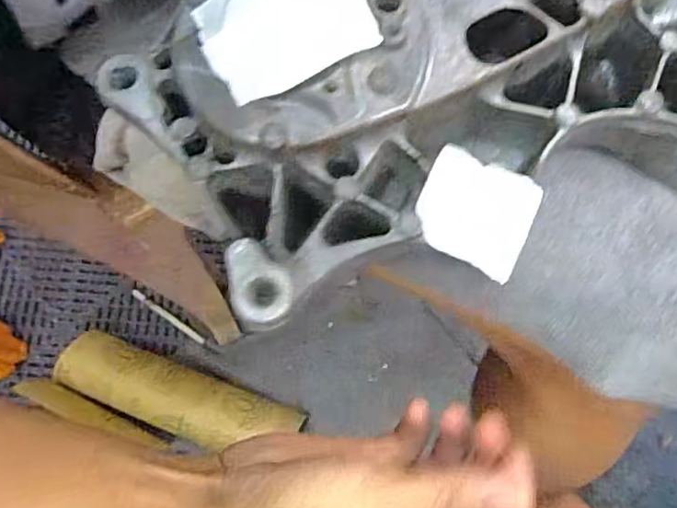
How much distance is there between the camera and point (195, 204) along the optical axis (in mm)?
354

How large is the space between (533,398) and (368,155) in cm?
17.5

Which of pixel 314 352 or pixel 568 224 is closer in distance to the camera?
pixel 568 224

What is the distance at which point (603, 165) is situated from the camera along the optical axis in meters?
0.27

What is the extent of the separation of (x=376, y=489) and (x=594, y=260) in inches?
5.45

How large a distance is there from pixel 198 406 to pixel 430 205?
503mm

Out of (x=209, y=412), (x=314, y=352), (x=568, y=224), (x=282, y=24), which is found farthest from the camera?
(x=314, y=352)

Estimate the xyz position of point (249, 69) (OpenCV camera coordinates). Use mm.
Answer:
(-33, -70, 219)

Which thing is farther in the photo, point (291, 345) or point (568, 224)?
point (291, 345)

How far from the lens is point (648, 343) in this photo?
248mm

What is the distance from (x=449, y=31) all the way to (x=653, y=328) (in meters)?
0.16

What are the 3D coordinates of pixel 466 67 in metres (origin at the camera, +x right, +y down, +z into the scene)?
(0.054, -0.079, 0.233)

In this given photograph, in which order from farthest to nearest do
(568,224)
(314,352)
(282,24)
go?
(314,352) > (568,224) > (282,24)

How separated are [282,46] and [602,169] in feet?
0.54

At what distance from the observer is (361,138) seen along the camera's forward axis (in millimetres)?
236

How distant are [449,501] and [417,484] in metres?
0.01

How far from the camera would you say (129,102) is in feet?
0.79

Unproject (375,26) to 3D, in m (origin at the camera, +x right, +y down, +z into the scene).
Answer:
(0.015, -0.092, 0.226)

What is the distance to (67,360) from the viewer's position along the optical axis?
691 millimetres

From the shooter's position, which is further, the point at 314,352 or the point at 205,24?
the point at 314,352

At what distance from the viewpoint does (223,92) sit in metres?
0.23

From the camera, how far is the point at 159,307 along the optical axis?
0.76 meters

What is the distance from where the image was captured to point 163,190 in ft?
1.17
